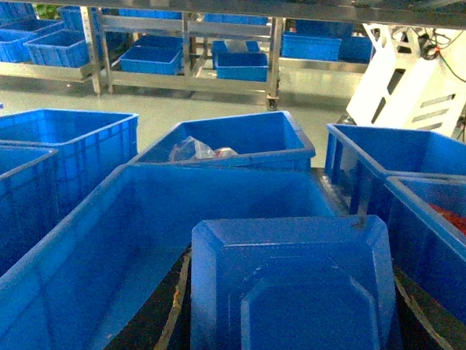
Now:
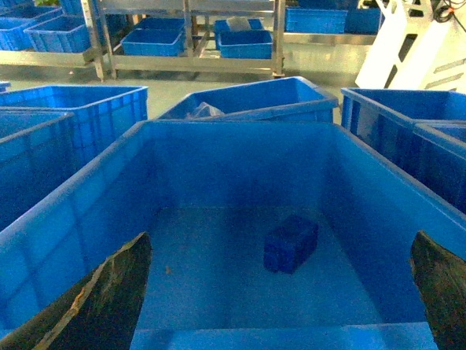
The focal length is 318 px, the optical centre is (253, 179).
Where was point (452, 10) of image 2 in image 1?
[438, 49]
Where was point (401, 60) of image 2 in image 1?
[390, 92]
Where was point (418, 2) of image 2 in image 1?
[406, 40]
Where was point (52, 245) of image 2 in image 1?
[12, 317]
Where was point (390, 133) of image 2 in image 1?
[367, 178]
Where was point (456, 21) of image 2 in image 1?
[441, 60]
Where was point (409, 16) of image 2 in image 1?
[398, 52]
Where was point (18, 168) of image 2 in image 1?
out of view
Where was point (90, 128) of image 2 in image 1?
[76, 161]
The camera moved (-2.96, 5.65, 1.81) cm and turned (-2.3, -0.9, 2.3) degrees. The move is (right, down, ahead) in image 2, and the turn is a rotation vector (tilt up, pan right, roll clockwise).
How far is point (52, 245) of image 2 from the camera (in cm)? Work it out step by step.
Same point in image 1: (12, 317)
Lens distortion: small
Without the rotation = (12, 317) rotated by (2.3, 0.9, -2.3) degrees = (29, 310)
Shift in y = 310 - 245 = 65 px
Pixels from centre = 310 - 179 = 131 px
Depth = (focal length * move down - pixels from centre * move ahead) / shift = (318 * 5.65 - 131 * 1.81) / 65 = (1796.7 - 237.11) / 65 = 1559.59 / 65 = 24.0 cm
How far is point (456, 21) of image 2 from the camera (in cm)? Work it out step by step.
Same point in image 1: (441, 60)
Lens distortion: small
Without the rotation = (441, 60) rotated by (2.3, 0.9, -2.3) degrees = (446, 36)
Shift in y = 36 - 21 = 15 px
Pixels from centre = 36 - 179 = -143 px
Depth = (focal length * move down - pixels from centre * move ahead) / shift = (318 * 5.65 - (-143) * 1.81) / 15 = (1796.7 - (-258.83)) / 15 = 2055.53 / 15 = 137.0 cm
